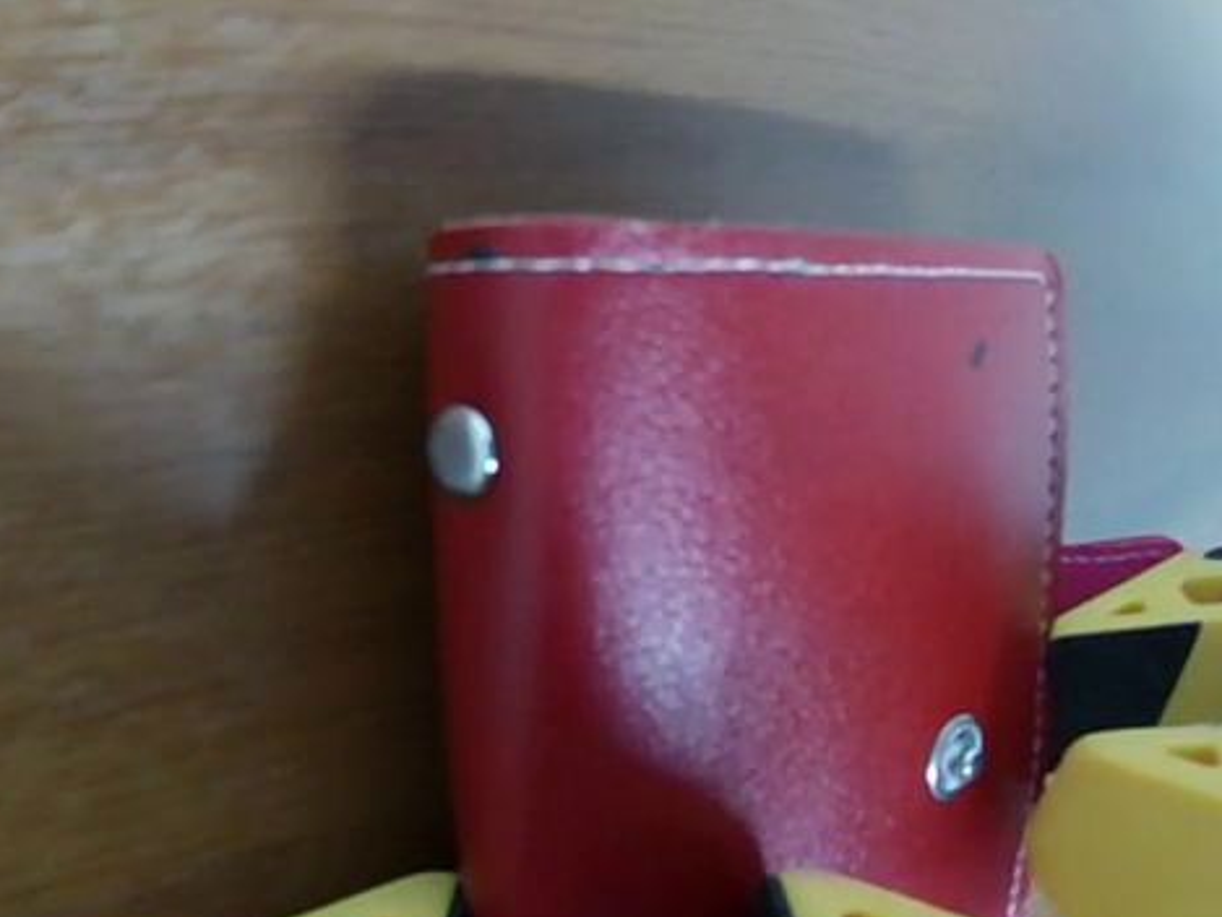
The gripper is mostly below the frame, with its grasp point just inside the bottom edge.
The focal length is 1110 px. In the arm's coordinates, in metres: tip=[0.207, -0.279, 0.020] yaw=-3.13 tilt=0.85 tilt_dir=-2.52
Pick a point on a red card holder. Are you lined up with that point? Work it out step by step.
Red card holder: pixel (751, 475)
Spot straight below the gripper: (655, 897)
Gap right in the picture ≈ -0.001 m
Gap up in the picture ≈ 0.040 m
Picture right, in the arm's axes = (cos(yaw), sin(yaw)) = (cos(-3.13), sin(-3.13)) = (-1.000, -0.012)
Picture up, in the arm's axes = (-sin(yaw), cos(yaw)) = (0.012, -1.000)
Move = gap right × picture right + gap up × picture up = -0.001 × (-1.000, -0.012) + 0.040 × (0.012, -1.000) = (0.001, -0.040) m
Goal = tip + move = (0.207, -0.279) + (0.001, -0.040) = (0.208, -0.319) m
Length of the move = √(0.001² + (-0.040)²) = 0.040 m
Lined up (within 0.02 m)? 0.040 ≥ 0.02, so no
